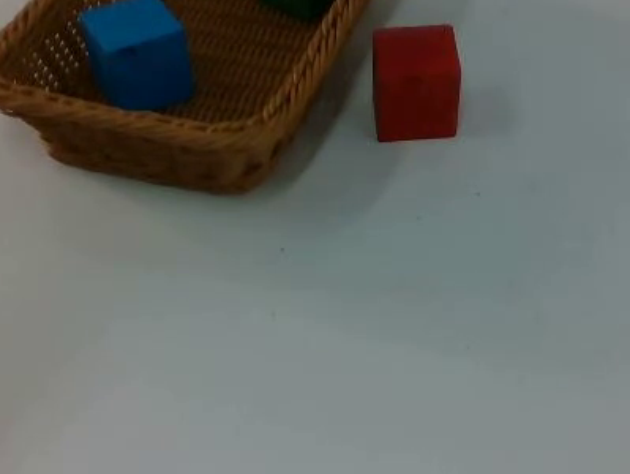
range to the spot at pixel 333,354 (cm) ... 48.5
the spot at pixel 245,342 distance from the spot at pixel 382,130 (cm) ... 17.3
the spot at pixel 543,217–the spot at pixel 520,307 distance (cm) ... 6.9
camera range to the spot at pixel 520,307 (cm) ... 50.1
farther of the spot at pixel 212,359 and the spot at pixel 135,218 ... spot at pixel 135,218
closer to viewer the spot at pixel 382,130 vs the spot at pixel 245,342 ... spot at pixel 245,342
